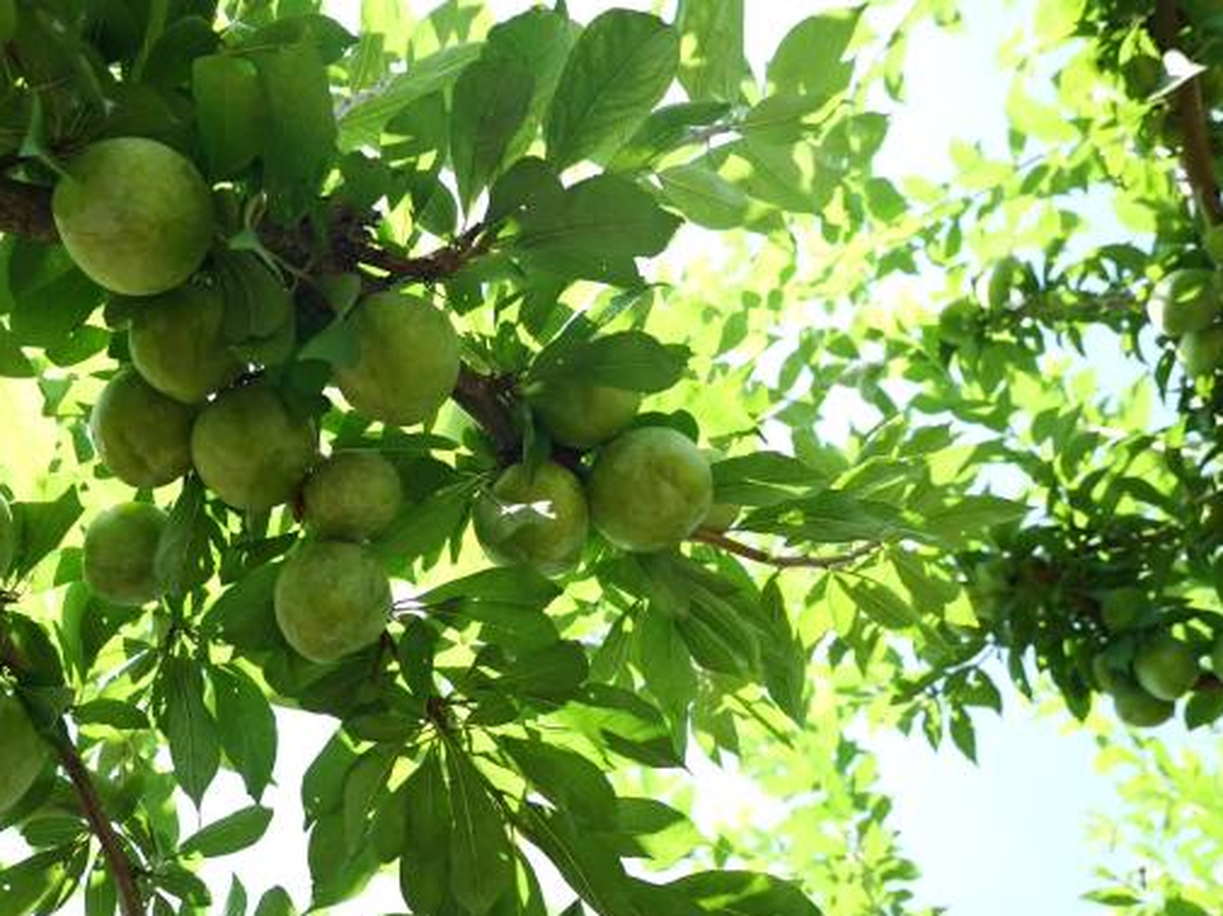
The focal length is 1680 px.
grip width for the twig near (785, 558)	0.003 meters
